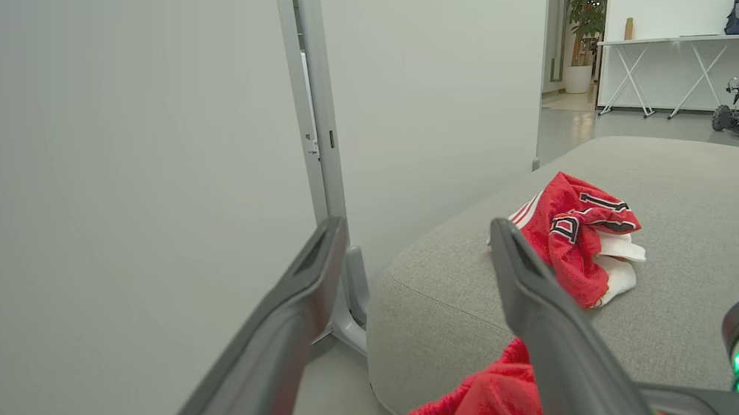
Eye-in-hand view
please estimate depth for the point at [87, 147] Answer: 19 inches from the camera.
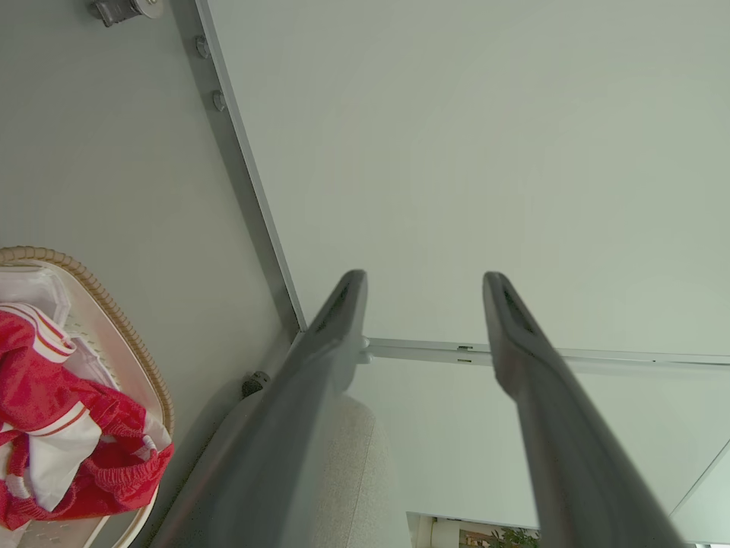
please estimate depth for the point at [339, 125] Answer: 25 inches from the camera.
